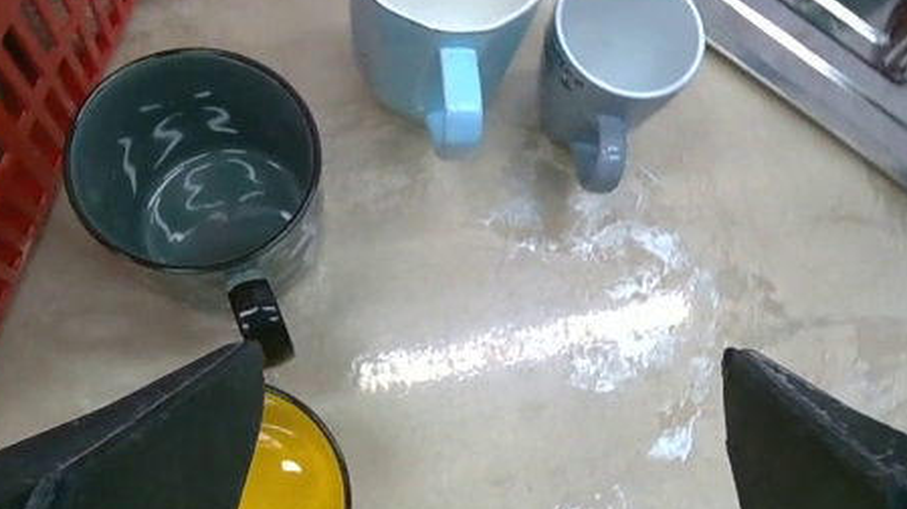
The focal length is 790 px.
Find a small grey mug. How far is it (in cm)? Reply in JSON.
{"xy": [627, 31], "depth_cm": 38.3}
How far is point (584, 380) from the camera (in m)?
0.381
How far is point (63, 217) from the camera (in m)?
0.354
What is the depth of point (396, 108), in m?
0.370
